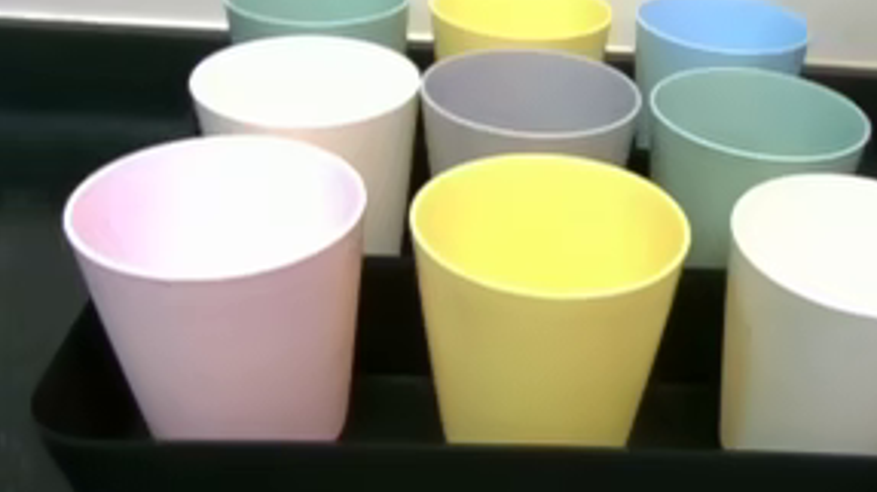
Prompt: Please give distance of the yellow cup at (x=554, y=236) from the black tray at (x=389, y=484).
Response: About 0.088 m.

Prompt: The yellow cup at (x=554, y=236) — how wide is it in reality?
Response: About 0.064 m.

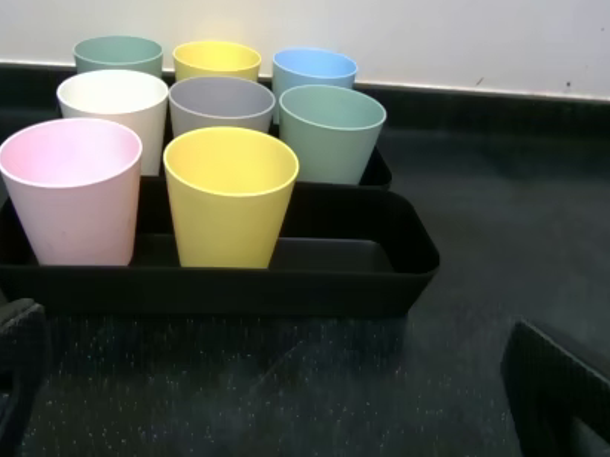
Prompt: Please give distance of the black tray at (x=339, y=236) from the pink cup at (x=69, y=160).
Response: About 0.191 m.

Prompt: The pink cup at (x=69, y=160) — how wide is it in reality?
Response: About 0.065 m.

